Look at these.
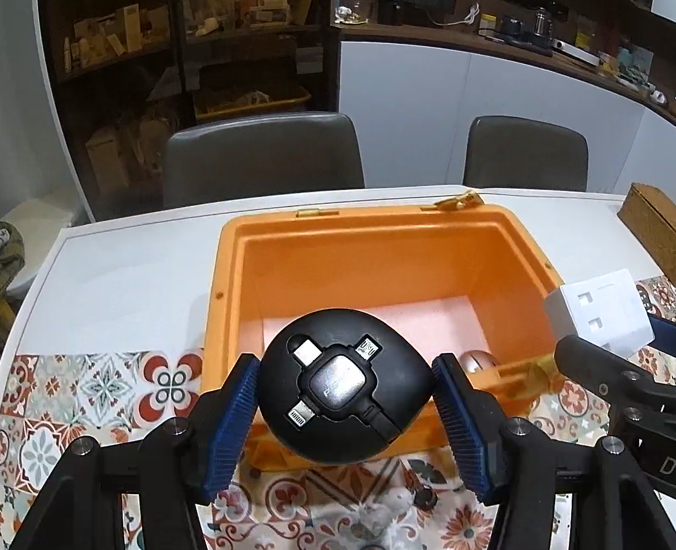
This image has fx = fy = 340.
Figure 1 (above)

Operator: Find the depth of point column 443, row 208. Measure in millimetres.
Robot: 323
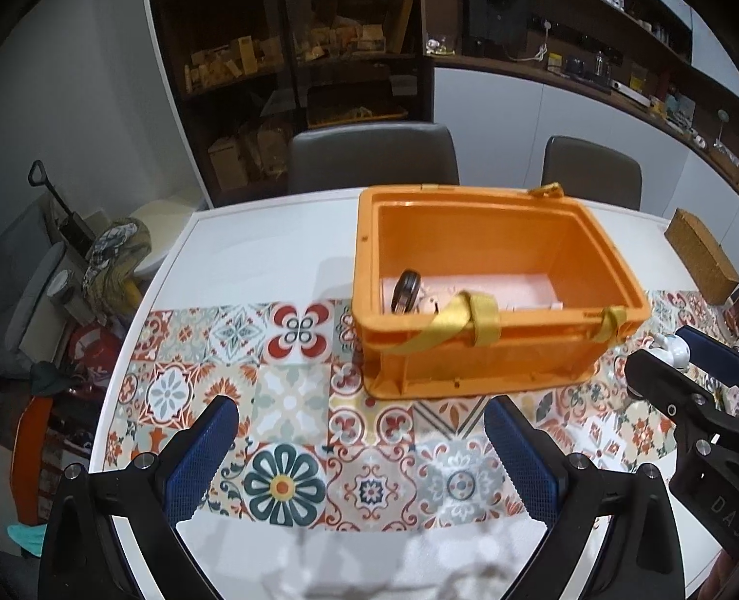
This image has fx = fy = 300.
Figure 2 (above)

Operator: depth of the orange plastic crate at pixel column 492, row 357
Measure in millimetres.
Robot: 261
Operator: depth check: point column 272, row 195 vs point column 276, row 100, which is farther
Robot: point column 276, row 100
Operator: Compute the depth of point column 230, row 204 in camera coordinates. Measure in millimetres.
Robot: 1088
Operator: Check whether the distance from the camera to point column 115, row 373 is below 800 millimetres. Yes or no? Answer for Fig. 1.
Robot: yes
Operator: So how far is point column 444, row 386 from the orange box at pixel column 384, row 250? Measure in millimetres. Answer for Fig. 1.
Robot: 248
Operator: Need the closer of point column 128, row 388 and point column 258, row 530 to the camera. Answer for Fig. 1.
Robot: point column 258, row 530
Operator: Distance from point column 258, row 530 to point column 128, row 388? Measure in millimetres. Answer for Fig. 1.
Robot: 214
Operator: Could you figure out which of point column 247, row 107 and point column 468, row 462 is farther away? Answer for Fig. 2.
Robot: point column 247, row 107
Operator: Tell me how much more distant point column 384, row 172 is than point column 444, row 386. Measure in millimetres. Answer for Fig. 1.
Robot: 920
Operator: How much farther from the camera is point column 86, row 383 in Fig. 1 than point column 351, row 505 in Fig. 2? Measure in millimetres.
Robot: 77
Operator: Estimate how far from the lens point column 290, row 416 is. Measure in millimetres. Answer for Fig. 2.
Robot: 308
